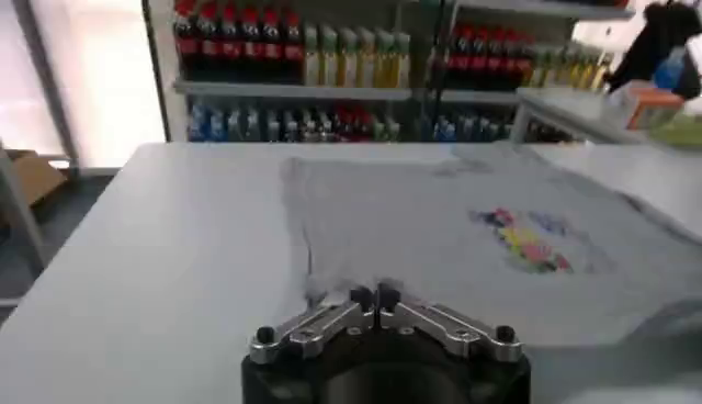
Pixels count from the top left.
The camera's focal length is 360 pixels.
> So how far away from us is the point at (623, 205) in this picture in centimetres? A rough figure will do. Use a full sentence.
From the lens, the point at (623, 205) is about 59 cm away.
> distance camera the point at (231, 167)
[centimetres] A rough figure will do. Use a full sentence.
Along the camera's viewing axis, the point at (231, 167) is 59 cm out.
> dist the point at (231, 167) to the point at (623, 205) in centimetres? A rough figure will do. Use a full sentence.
Going straight from the point at (231, 167) to the point at (623, 205) covers 65 cm.
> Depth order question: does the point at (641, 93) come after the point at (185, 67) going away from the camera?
No
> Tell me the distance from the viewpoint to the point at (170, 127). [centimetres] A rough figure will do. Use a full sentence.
Along the camera's viewing axis, the point at (170, 127) is 128 cm out.
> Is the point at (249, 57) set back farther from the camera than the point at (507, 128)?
No
